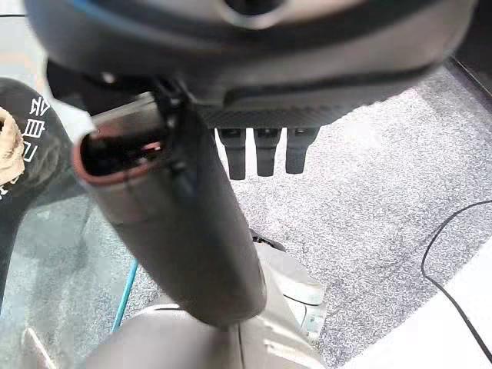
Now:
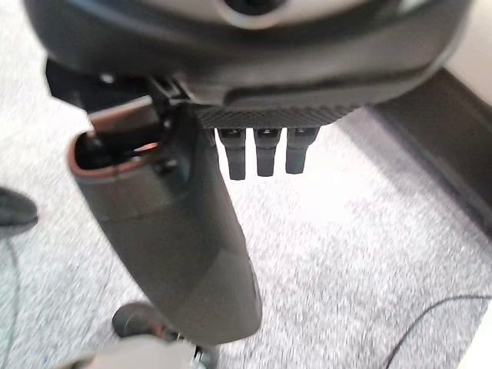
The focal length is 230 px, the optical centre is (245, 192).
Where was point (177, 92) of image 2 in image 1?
on the gripper
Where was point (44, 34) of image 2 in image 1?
on the gripper
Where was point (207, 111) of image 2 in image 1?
on the gripper
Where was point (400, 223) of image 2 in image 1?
[436, 142]
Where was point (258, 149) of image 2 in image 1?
on the gripper
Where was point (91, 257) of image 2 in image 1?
hidden
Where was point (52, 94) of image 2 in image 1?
on the gripper
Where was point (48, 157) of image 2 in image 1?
hidden
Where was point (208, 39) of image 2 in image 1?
on the gripper
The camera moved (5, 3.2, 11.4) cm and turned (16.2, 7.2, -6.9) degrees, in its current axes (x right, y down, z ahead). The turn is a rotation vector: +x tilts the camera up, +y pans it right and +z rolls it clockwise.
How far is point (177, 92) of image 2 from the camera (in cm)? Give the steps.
In image 1: it moves with the camera, so can't triangulate
Estimated depth ≈ 5.4 cm
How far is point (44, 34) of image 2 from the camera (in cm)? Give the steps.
In image 1: it moves with the camera, so can't triangulate
Estimated depth ≈ 4.4 cm
